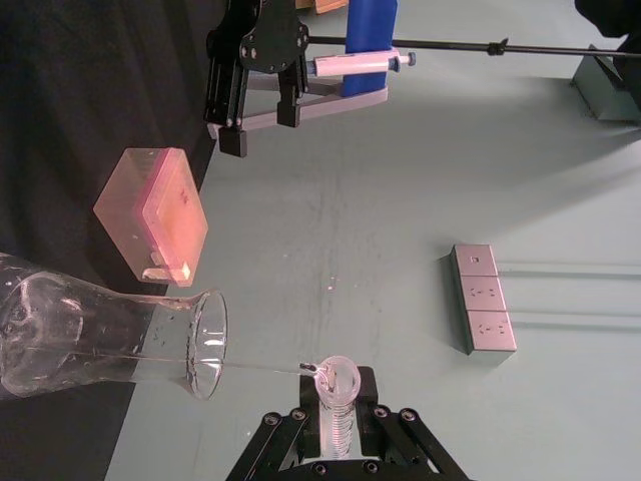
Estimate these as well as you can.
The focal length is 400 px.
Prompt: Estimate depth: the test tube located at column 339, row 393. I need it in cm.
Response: 14.4 cm

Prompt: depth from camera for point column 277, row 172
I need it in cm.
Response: 108.8 cm

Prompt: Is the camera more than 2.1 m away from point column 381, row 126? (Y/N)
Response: N

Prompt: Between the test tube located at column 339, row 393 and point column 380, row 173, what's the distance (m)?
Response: 0.988 m

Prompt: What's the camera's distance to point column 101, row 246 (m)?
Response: 0.340 m

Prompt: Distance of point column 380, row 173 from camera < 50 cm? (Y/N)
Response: N

